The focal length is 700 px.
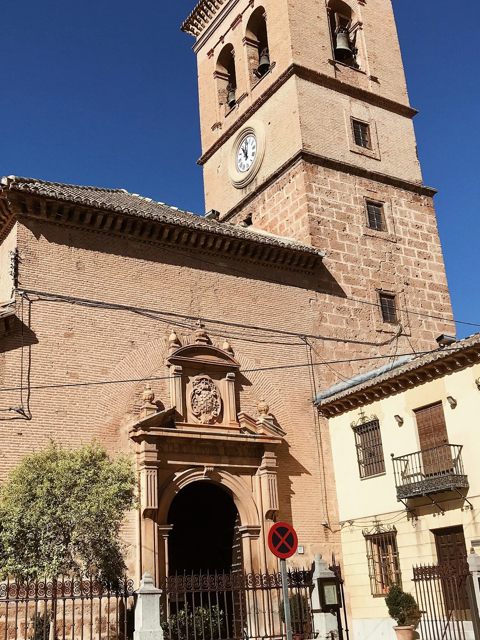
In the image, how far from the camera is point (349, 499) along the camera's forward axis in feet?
54.7

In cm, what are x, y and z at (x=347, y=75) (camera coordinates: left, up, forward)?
(-348, 788, 2316)

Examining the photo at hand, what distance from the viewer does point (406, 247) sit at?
21.6 metres

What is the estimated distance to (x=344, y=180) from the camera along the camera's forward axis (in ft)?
69.2

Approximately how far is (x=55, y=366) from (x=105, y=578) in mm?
4347

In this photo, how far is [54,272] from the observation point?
14.9m

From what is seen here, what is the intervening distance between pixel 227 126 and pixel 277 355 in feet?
36.2

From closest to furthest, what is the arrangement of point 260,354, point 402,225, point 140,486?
point 140,486, point 260,354, point 402,225

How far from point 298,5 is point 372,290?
990 centimetres

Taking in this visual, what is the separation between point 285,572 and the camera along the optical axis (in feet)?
31.1

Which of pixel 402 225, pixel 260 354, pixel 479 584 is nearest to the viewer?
pixel 479 584

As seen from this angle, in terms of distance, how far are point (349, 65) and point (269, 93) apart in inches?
115

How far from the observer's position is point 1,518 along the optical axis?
1157cm

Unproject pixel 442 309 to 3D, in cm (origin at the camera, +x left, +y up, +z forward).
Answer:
(-612, 30, 2144)

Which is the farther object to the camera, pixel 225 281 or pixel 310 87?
pixel 310 87

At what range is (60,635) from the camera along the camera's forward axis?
1207cm

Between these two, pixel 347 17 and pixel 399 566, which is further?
pixel 347 17

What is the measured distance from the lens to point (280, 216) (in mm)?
20982

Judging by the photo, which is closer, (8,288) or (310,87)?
(8,288)

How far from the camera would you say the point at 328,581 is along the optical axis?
10009 millimetres

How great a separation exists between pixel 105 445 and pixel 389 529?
6525 millimetres

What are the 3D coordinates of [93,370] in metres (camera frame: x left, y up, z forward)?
(3.06, -1.05, 14.60)

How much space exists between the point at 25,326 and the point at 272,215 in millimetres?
9598
